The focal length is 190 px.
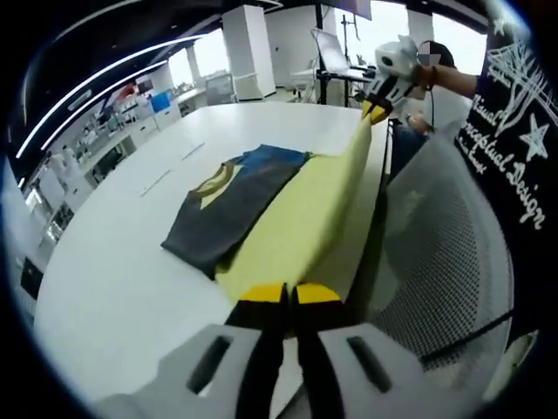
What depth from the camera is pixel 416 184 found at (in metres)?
0.223

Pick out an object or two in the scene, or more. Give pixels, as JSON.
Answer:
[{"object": "grey mesh chair", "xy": [445, 253]}, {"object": "yellow garment", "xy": [301, 231]}, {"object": "black printed shirt", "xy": [515, 131]}, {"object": "white table", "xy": [113, 253]}]

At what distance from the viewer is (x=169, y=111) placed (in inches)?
74.93

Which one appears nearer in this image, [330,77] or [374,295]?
[374,295]

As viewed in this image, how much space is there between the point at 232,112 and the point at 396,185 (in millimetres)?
853

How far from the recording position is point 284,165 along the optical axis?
41.0 centimetres

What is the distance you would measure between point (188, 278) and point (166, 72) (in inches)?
283.00

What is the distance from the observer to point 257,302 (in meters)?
0.087

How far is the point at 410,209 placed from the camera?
0.219 m

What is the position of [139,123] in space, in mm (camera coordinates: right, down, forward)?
(-2025, -1117, 1711)

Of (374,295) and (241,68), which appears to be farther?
(241,68)

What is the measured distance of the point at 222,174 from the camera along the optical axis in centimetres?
42.3

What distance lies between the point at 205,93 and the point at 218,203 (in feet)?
9.730

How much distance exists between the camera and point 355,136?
23.1 cm

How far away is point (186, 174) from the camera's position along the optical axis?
0.468 metres

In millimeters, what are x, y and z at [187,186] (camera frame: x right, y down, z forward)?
(-258, -49, 423)

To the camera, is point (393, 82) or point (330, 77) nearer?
point (393, 82)

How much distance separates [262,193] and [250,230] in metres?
0.089
